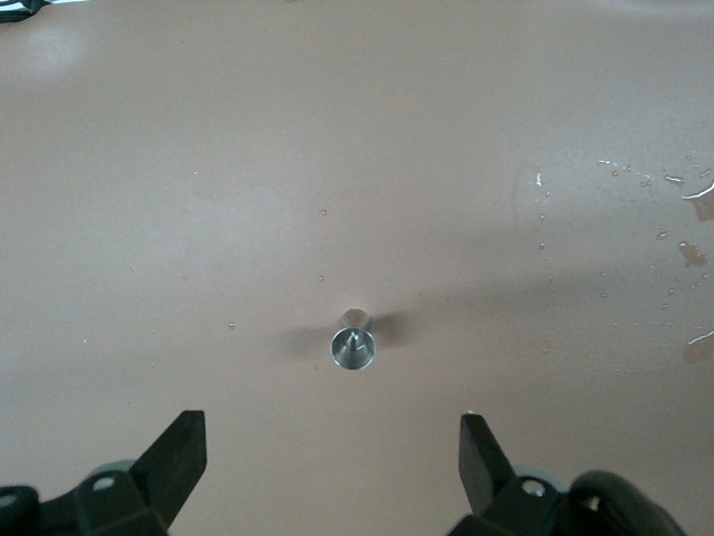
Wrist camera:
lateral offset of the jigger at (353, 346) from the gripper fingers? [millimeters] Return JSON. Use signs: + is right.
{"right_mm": 2}
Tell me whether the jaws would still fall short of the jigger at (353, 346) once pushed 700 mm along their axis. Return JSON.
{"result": false}
